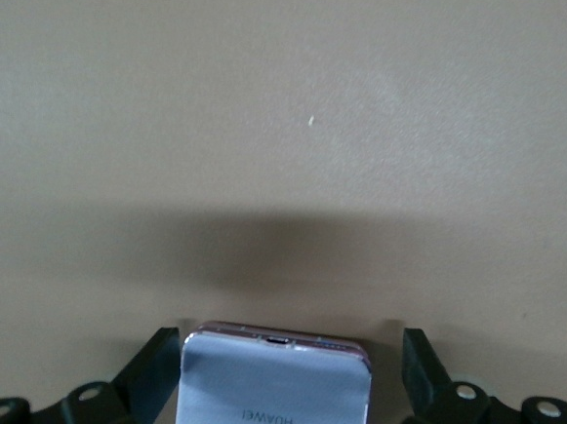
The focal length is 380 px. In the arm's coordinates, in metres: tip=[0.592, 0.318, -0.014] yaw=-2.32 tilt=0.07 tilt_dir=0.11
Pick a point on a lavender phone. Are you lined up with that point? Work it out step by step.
Lavender phone: at (246, 374)
Spot straight below the gripper: (291, 337)
Gap right in the picture ≈ -0.015 m
Gap up in the picture ≈ -0.006 m
Picture right, in the arm's axes = (cos(yaw), sin(yaw)) = (cos(-2.32), sin(-2.32)) = (-0.681, -0.732)
Picture up, in the arm's axes = (-sin(yaw), cos(yaw)) = (0.732, -0.681)
Move = gap right × picture right + gap up × picture up = -0.015 × (-0.681, -0.732) + (-0.006) × (0.732, -0.681) = (0.006, 0.015) m
New position = tip + move = (0.592, 0.318) + (0.006, 0.015) = (0.598, 0.333) m
Length of the move = √(0.006² + 0.015²) = 0.016 m
Lined up (within 0.02 m)? 0.016 < 0.02, so yes
